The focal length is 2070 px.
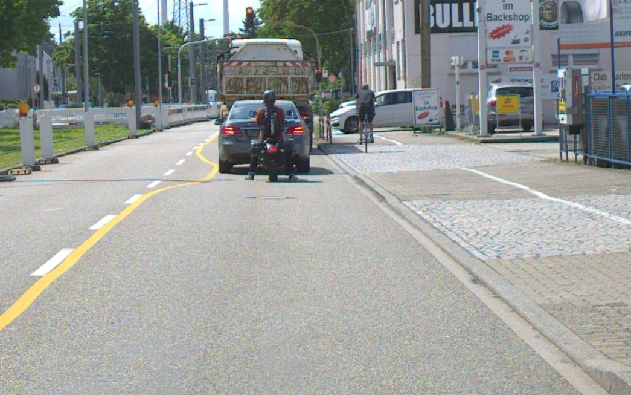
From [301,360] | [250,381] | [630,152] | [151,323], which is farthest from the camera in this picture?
[630,152]

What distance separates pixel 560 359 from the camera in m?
12.3

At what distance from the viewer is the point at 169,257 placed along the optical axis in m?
19.0

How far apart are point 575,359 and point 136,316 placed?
334cm

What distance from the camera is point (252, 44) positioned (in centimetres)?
6087

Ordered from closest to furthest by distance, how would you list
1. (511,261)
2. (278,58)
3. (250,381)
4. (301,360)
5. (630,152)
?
(250,381) < (301,360) < (511,261) < (630,152) < (278,58)

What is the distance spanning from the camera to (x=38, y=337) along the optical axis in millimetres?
12935

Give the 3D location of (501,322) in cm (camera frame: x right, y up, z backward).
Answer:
(126, -84, -1408)

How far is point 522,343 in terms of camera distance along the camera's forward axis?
510 inches

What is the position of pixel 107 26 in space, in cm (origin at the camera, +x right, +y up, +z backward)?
(-753, 612, -7443)

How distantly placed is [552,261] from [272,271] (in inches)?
97.6

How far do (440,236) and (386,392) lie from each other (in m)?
11.4

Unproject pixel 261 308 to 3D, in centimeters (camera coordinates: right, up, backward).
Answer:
(-39, -79, -1482)

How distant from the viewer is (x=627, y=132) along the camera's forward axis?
35.3 m

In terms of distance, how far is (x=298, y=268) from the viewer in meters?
18.1

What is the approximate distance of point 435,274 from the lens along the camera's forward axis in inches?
690

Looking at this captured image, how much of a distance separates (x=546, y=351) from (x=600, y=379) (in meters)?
1.22

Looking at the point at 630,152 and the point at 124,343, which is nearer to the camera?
the point at 124,343

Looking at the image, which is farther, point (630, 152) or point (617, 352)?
point (630, 152)

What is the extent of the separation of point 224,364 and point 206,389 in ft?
3.26

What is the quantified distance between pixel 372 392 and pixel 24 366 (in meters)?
2.08

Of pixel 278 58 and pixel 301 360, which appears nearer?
pixel 301 360

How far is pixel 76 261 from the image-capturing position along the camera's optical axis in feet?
59.9
